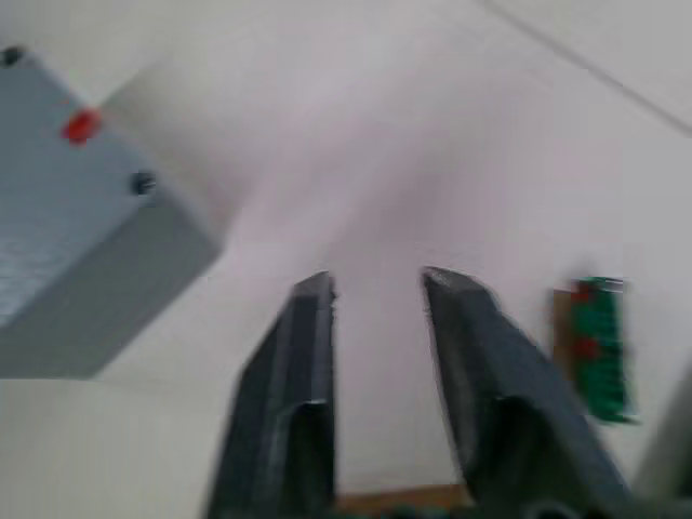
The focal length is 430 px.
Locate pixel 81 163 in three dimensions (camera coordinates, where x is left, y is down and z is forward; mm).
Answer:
(72, -25, 113)

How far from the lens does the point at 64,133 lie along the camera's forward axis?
11.6 centimetres

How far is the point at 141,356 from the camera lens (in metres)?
0.148

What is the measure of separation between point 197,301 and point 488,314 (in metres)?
0.115

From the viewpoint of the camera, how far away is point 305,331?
72mm

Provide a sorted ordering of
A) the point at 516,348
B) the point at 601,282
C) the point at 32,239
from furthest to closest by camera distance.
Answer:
1. the point at 601,282
2. the point at 32,239
3. the point at 516,348

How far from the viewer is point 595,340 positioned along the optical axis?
0.474 feet

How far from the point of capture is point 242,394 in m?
0.065

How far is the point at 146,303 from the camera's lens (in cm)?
14.9

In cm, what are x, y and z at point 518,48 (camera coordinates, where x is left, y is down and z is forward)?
(-8.2, -9.8, 19.8)

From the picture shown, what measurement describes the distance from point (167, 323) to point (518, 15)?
0.211 metres

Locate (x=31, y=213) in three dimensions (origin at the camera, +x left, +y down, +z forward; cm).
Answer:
(8.2, -1.1, 10.8)

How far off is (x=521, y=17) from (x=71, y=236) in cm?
21.3

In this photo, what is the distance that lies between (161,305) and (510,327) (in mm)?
128

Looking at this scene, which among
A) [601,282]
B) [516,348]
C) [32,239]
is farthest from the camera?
[601,282]

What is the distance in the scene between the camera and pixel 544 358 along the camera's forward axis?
0.217 feet

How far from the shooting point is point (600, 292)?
15.1 centimetres

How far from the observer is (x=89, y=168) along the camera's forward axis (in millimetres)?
113

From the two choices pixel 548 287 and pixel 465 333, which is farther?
pixel 548 287

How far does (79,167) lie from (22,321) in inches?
1.67

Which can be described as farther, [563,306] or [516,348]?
[563,306]

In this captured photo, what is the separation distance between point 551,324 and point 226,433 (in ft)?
0.422
